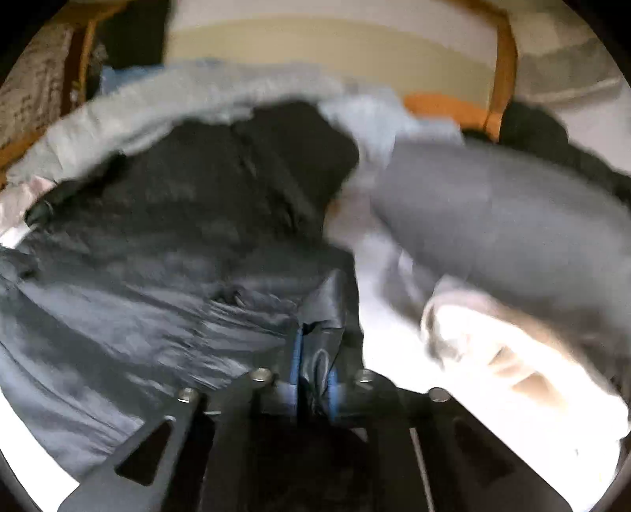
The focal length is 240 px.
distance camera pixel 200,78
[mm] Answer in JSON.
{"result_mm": 489}
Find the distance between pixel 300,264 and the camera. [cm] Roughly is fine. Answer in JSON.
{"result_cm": 23}
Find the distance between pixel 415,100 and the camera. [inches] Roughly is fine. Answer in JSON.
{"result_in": 26}
